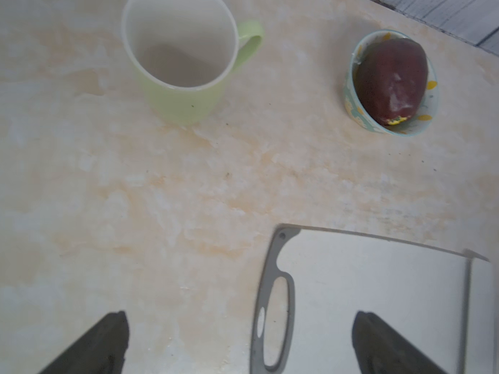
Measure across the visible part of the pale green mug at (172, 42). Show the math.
Physical size ~ 8.4 cm
Endpoints: (124, 6), (225, 81)
Apparent size = sqrt((225 - 124)**2 + (81 - 6)**2) = 126 px
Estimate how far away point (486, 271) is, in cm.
34.3
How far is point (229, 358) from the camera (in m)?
0.25
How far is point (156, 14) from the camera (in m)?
0.19
